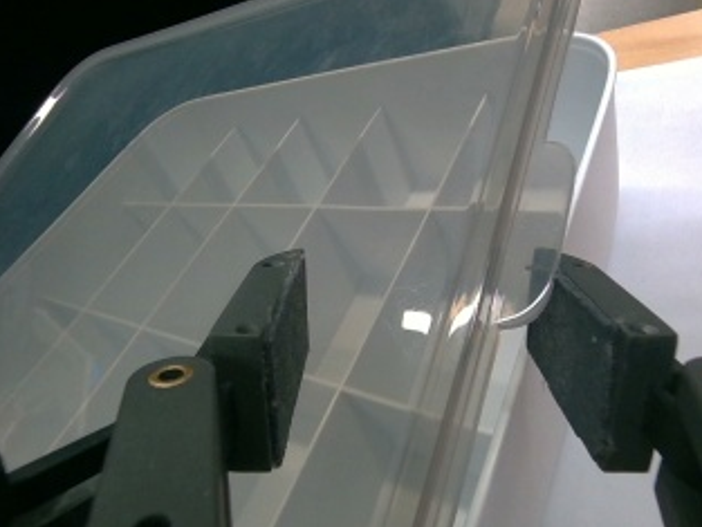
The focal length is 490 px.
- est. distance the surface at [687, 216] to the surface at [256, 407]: 21 centimeters
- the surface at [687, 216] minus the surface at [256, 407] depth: 12 centimeters
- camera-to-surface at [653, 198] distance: 21 centimeters
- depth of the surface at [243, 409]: 7 centimeters
